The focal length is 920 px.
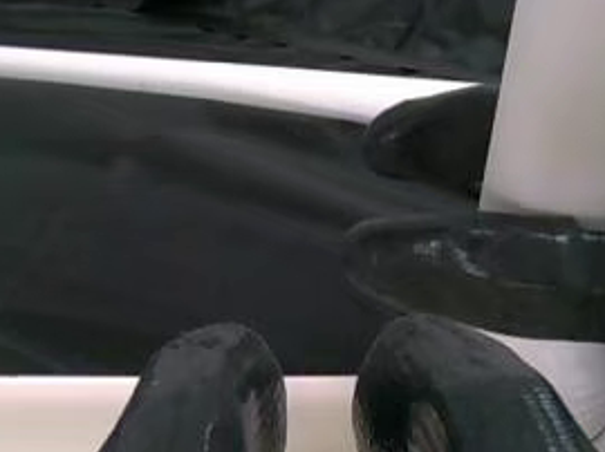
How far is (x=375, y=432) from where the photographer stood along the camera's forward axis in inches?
3.64

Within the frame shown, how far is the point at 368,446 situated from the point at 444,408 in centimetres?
2.4

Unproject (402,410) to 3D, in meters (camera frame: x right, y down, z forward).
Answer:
(0.009, 0.017, 0.083)

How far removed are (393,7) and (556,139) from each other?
47.9 centimetres

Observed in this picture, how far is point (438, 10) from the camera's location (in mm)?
637

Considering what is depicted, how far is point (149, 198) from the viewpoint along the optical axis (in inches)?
16.32

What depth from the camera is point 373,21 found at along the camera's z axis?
653mm

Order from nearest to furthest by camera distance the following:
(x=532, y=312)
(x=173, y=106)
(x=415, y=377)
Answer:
(x=415, y=377) → (x=532, y=312) → (x=173, y=106)

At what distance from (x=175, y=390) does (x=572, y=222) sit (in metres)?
0.13

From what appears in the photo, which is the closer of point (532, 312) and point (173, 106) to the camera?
point (532, 312)

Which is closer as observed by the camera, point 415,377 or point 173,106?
point 415,377

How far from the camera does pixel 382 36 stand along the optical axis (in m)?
0.64

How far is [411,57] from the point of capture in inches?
24.19

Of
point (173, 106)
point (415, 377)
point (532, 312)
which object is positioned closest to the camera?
point (415, 377)

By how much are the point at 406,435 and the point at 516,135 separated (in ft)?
0.42

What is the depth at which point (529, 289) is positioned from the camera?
0.19m

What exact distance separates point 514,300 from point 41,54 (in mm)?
425

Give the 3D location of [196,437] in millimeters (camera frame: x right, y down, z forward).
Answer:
(-8, 17, 71)

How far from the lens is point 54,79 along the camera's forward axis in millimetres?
536

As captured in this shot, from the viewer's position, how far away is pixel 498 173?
0.673 feet

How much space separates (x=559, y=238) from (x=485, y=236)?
0.01 metres

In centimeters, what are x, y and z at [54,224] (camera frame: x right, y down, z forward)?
(-11.0, 0.0, 40.0)
